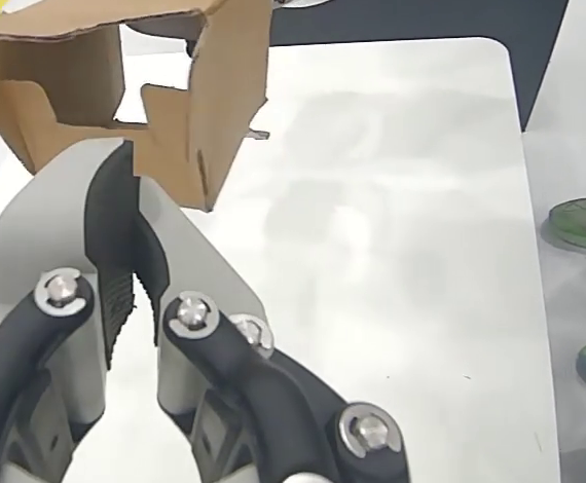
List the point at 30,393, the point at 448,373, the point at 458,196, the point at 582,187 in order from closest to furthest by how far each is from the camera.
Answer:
the point at 30,393 < the point at 448,373 < the point at 458,196 < the point at 582,187

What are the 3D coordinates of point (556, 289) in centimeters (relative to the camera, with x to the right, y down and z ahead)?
(52.3, 9.2, 120.3)

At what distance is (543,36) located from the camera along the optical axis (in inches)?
45.11

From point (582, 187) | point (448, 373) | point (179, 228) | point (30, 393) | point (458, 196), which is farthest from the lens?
point (582, 187)

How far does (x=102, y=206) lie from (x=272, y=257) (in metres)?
0.385

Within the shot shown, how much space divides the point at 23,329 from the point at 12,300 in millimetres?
16

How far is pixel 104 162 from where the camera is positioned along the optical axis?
0.334 feet

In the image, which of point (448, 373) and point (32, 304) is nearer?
point (32, 304)

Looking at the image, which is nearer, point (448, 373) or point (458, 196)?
point (448, 373)

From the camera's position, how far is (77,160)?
100 millimetres

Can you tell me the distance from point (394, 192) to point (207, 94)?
36.4 cm

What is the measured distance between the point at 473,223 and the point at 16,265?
45.3 centimetres

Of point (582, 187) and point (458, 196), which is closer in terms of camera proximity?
point (458, 196)

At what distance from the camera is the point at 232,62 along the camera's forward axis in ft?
0.617

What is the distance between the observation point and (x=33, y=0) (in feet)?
6.912

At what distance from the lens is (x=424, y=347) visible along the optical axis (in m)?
0.435

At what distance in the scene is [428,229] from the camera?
49.2cm

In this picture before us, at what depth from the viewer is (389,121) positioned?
1.852 ft

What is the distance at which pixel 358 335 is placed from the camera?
17.41 inches

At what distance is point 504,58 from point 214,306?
0.598 meters

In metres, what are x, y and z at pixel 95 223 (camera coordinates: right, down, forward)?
(-0.040, -0.003, 0.096)

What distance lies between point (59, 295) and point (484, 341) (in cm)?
40.3

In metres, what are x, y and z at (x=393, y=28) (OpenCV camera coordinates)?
(0.226, -0.478, 1.168)
